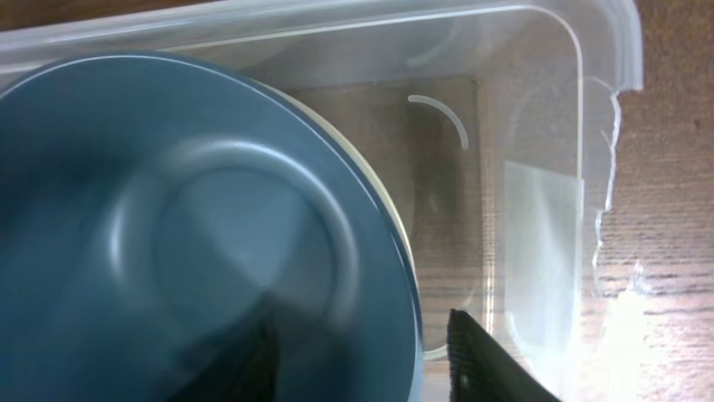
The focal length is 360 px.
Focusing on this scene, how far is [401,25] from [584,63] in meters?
0.088

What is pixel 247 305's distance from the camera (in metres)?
0.180

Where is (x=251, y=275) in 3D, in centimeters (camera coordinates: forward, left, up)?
(17.9, 5.0, -3.7)

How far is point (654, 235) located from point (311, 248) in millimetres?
171

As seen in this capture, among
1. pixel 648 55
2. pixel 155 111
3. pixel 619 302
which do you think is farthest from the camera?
pixel 619 302

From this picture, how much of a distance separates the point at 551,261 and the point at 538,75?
0.095m

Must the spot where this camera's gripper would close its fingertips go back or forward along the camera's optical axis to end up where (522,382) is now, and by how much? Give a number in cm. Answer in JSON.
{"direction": "back", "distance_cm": 3.2}

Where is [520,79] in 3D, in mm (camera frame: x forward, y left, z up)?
(173, -80, 58)

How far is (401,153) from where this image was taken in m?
0.188

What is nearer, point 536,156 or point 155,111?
point 155,111

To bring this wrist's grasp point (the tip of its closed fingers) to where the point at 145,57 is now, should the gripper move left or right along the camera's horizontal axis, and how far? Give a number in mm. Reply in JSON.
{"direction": "left", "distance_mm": 65}

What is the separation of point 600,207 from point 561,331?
0.071m

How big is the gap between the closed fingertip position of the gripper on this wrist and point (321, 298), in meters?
0.081

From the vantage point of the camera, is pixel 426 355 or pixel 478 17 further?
pixel 426 355

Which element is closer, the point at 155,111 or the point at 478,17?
the point at 155,111

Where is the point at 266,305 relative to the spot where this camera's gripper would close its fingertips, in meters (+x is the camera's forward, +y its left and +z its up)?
(0.084, 0.043, -0.017)

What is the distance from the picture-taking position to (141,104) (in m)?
0.134

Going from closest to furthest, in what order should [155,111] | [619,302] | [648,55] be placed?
1. [155,111]
2. [648,55]
3. [619,302]

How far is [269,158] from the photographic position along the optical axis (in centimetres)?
16.1

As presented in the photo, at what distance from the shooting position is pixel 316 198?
0.163 metres

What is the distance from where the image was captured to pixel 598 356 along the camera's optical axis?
196 mm

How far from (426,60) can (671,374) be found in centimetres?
21.1

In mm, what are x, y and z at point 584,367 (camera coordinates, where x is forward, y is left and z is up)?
(199, -128, -93)

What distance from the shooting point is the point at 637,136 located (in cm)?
17.1

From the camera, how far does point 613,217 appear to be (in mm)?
180

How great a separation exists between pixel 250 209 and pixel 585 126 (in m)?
0.166

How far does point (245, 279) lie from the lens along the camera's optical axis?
0.588 ft
